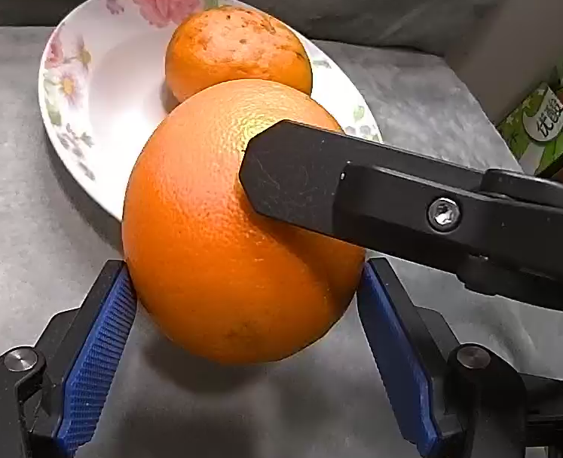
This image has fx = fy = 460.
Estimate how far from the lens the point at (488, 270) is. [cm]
about 7.0 centimetres
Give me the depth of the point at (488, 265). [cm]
about 7.0 centimetres
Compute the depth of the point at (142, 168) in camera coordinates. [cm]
about 10.5 centimetres
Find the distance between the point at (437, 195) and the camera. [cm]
about 6.9 centimetres
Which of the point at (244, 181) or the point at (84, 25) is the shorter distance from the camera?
the point at (244, 181)
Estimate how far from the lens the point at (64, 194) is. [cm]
about 17.7 centimetres
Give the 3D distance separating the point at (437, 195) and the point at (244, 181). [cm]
about 3.7 centimetres
